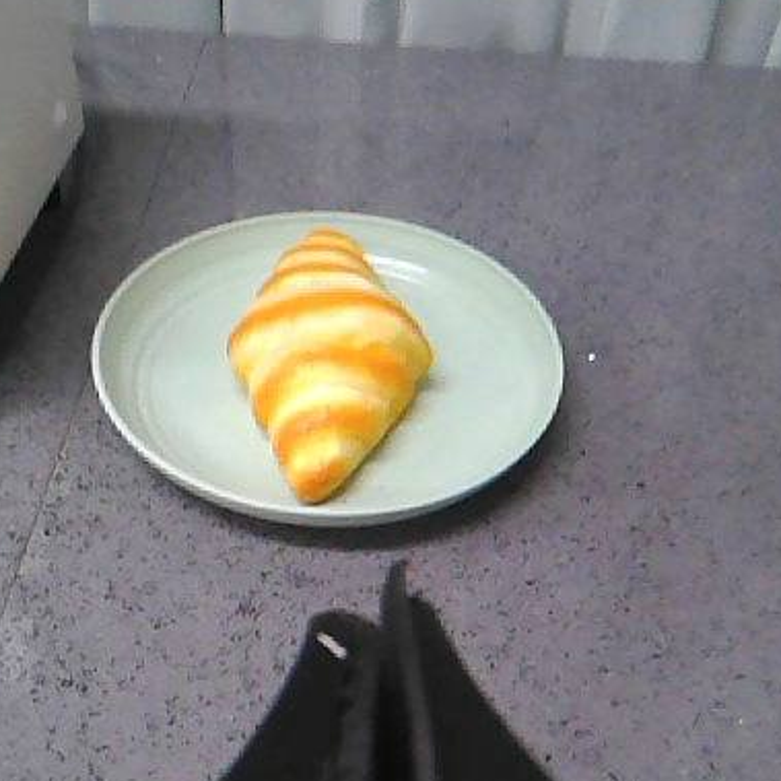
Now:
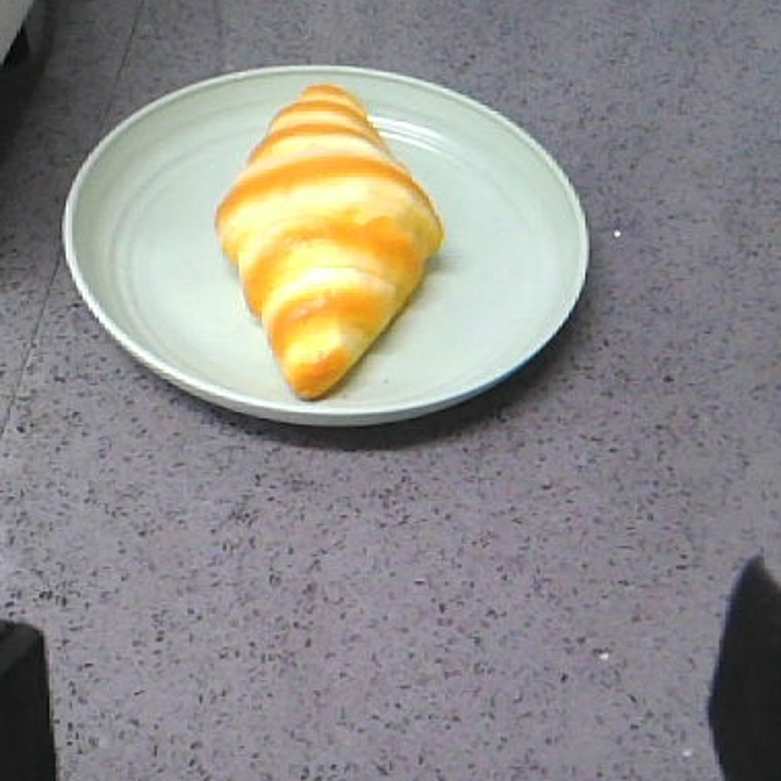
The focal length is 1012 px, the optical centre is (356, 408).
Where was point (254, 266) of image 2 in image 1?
[262, 385]
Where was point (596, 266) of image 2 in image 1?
[572, 385]
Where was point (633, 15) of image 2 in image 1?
[603, 167]
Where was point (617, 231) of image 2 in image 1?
[591, 355]
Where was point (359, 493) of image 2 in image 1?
[357, 588]
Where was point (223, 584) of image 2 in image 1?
[231, 672]
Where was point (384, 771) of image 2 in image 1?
out of view
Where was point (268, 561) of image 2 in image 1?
[273, 651]
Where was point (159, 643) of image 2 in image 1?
[171, 727]
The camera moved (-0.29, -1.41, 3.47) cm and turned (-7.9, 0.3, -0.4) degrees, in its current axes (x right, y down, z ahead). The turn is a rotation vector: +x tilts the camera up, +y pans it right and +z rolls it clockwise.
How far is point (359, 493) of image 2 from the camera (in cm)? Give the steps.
Same point in image 1: (357, 588)
Lens distortion: small
Without the rotation = (357, 588) rotated by (7.9, -0.3, 0.4) degrees = (351, 447)
Shift in y = 447 - 493 = -46 px
Pixels from centre = 447 - 408 = 39 px
Depth = (focal length * move down - pixels from centre * move ahead) / shift = (1012 * (-1.41) - 39 * 3.47) / (-46) = (-1426.92 - 135.33) / (-46) = -1562.25 / (-46) = 34.0 cm
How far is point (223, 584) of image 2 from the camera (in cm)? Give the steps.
Same point in image 1: (231, 672)
Lens distortion: small
Without the rotation = (231, 672) rotated by (7.9, -0.3, 0.4) degrees = (228, 527)
Shift in y = 527 - 584 = -57 px
Pixels from centre = 527 - 408 = 119 px
Depth = (focal length * move down - pixels from centre * move ahead) / shift = (1012 * (-1.41) - 119 * 3.47) / (-57) = (-1426.92 - 412.93) / (-57) = -1839.85 / (-57) = 32.3 cm
